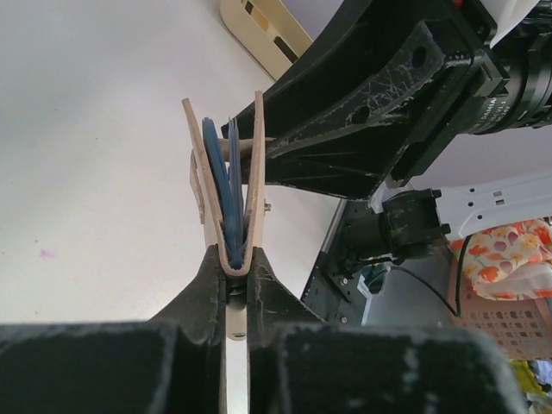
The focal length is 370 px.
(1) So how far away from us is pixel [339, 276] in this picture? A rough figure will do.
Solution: Roughly 0.55 m
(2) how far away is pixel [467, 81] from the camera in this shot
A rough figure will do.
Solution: Roughly 0.15 m
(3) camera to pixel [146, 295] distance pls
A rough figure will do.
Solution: Roughly 0.33 m
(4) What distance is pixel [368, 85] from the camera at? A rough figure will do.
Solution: Roughly 0.17 m
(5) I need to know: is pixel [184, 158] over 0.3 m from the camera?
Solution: Yes
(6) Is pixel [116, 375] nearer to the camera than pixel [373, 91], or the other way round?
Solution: Pixel [116, 375]
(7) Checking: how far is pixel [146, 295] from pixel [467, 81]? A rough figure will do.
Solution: Roughly 0.29 m
